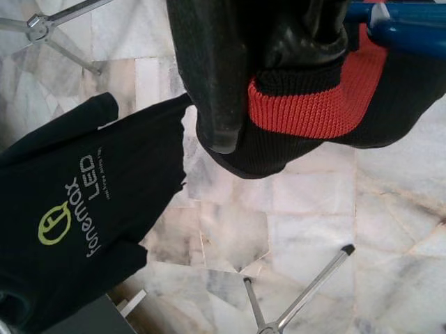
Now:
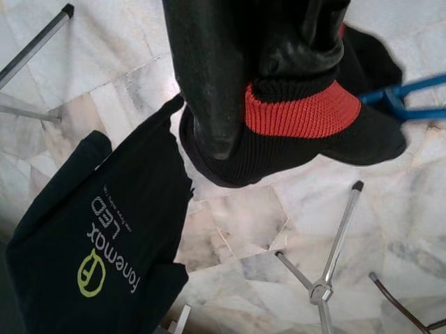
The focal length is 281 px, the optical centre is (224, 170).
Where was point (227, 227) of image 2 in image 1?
[209, 235]
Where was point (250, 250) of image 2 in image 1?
[222, 265]
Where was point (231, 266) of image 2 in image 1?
[198, 273]
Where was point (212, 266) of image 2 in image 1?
[181, 264]
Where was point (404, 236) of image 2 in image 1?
[374, 317]
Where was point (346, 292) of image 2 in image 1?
out of view
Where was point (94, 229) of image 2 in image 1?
[74, 184]
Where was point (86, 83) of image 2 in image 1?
[136, 49]
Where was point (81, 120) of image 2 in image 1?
[118, 81]
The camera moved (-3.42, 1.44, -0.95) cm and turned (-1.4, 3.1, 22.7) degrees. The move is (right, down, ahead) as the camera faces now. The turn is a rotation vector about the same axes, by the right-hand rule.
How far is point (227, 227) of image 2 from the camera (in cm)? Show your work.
Same point in image 1: (209, 235)
Lens distortion: small
Without the rotation = (209, 235) rotated by (1.4, -3.1, -22.7) degrees = (219, 232)
Shift in x = 219 - 227 = -8 px, too small to triangulate
Depth: about 119.1 cm
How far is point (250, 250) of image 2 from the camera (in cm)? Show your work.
Same point in image 1: (222, 265)
Lens distortion: small
Without the rotation = (222, 265) rotated by (1.4, -3.1, -22.7) degrees = (242, 254)
Shift in x = 242 - 250 = -8 px, too small to triangulate
Depth: about 122.8 cm
